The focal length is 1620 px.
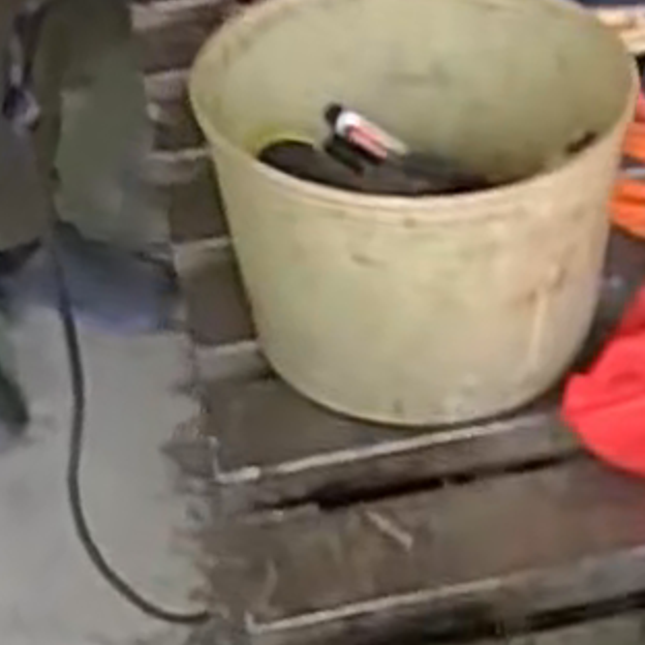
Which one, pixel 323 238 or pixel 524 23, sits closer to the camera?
pixel 323 238

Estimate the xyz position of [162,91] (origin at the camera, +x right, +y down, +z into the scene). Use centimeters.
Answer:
(-8.0, -11.5, 82.1)

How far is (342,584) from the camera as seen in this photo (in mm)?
569

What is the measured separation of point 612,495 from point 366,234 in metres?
0.14

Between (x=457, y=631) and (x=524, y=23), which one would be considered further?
(x=524, y=23)

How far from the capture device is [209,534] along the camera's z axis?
1793mm

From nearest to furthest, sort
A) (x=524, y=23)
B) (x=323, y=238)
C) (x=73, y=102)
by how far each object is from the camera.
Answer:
1. (x=323, y=238)
2. (x=524, y=23)
3. (x=73, y=102)

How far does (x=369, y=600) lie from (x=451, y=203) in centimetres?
14.1

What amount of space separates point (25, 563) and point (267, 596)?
1263 millimetres

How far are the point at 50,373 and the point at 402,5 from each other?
52.03 inches

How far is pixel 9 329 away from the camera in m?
1.97

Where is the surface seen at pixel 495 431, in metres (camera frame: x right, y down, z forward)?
(0.068, 0.043, 0.629)

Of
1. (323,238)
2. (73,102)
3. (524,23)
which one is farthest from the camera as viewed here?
(73,102)

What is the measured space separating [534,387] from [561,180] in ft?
0.35

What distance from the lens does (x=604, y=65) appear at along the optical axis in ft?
2.11

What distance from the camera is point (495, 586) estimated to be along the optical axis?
0.57 meters

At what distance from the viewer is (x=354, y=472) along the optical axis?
621mm

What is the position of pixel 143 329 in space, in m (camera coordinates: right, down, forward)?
(-0.229, 0.010, 2.105)

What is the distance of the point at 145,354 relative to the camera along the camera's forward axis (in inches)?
80.21

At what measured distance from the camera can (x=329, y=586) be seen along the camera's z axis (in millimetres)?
570

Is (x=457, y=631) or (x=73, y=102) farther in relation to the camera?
(x=73, y=102)

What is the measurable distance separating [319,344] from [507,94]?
0.484 feet

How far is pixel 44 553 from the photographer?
1.78m
